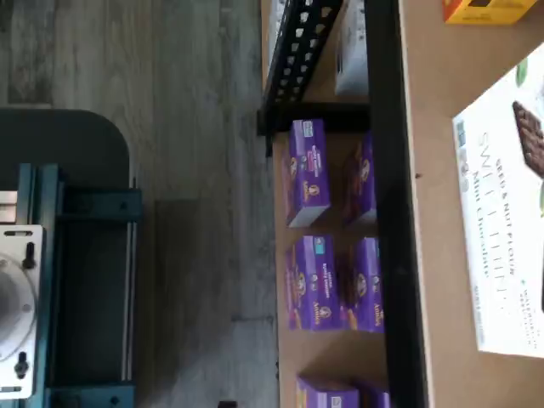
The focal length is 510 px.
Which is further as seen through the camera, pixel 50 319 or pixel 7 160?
pixel 7 160

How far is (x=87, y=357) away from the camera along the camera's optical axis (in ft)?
2.096

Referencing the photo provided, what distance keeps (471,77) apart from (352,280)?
547 mm

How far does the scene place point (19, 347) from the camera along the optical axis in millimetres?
558

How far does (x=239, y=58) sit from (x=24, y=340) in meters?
0.755

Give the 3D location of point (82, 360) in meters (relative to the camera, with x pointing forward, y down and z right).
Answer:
(0.637, 0.182, -0.243)

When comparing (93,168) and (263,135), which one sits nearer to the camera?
(93,168)

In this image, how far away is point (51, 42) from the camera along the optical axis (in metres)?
1.071

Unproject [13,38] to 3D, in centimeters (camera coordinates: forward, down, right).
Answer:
(106.2, -36.0, -54.9)

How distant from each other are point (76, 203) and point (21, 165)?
76mm

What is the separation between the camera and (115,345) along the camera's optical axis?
0.648 metres

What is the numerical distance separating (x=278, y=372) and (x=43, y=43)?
2.669 feet

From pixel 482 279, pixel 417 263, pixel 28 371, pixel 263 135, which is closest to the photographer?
pixel 482 279

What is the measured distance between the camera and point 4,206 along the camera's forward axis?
650mm

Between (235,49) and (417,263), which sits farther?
(235,49)

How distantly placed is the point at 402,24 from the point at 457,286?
0.574 feet

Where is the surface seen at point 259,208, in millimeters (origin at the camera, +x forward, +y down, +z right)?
(1050, -10, -40)

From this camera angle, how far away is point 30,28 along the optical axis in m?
1.072

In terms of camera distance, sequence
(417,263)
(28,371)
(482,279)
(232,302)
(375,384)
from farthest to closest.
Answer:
(232,302), (375,384), (28,371), (417,263), (482,279)

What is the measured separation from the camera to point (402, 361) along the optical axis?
1.085 ft

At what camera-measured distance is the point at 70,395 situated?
23.39 inches

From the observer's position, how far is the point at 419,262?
308mm
